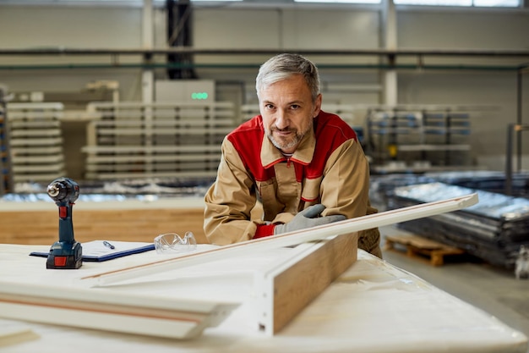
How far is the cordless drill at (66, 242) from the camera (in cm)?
199.1
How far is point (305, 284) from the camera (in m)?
1.521
